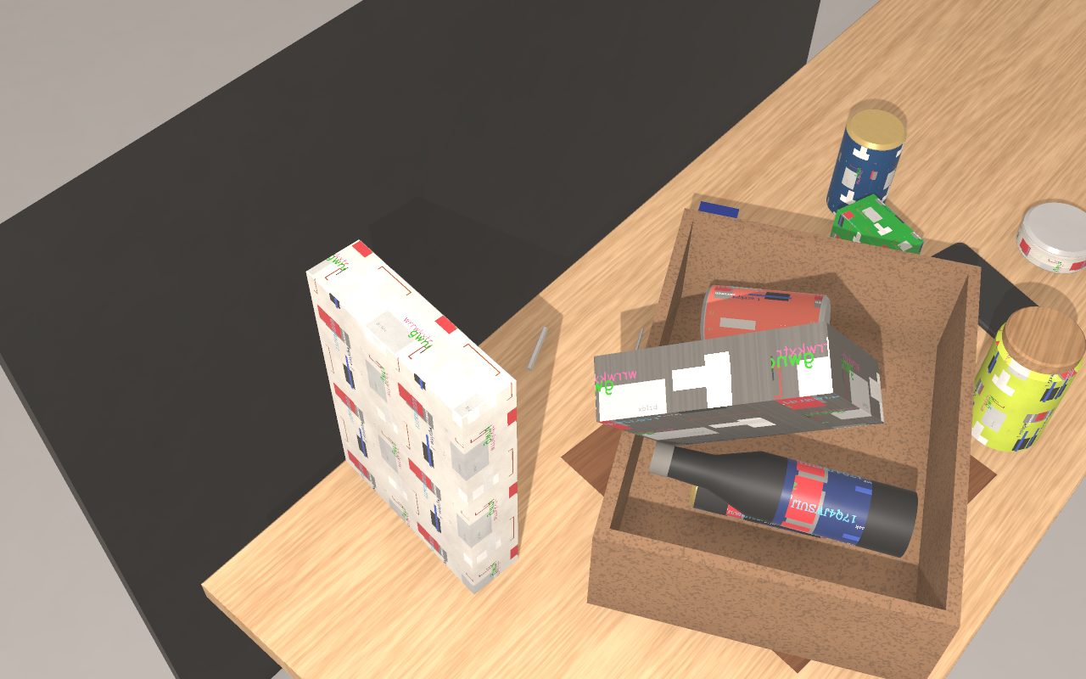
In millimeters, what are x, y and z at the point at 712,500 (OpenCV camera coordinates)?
(157, 149, 1117)

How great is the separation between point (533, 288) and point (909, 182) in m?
0.565

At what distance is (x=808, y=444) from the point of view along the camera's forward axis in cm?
120.1

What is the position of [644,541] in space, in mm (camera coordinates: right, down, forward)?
(84, 168, 998)

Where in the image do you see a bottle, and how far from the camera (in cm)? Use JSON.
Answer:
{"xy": [798, 496], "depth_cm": 104.2}

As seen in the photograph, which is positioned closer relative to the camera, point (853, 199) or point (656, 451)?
point (656, 451)

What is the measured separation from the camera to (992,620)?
1.847m

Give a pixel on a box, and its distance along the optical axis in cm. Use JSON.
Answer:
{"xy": [421, 412], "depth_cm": 94.0}

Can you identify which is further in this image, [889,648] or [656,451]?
[656,451]

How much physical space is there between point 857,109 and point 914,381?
17.07 inches

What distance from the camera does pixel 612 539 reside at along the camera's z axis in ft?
3.277

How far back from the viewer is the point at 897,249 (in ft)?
4.214

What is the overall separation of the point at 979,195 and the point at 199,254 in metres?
0.896

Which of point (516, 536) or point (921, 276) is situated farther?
point (921, 276)

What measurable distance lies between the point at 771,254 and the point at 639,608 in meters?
0.398

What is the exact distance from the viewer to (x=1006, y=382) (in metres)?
1.128

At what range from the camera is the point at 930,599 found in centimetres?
103.1

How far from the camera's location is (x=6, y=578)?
73.69 inches

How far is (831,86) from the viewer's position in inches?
61.11
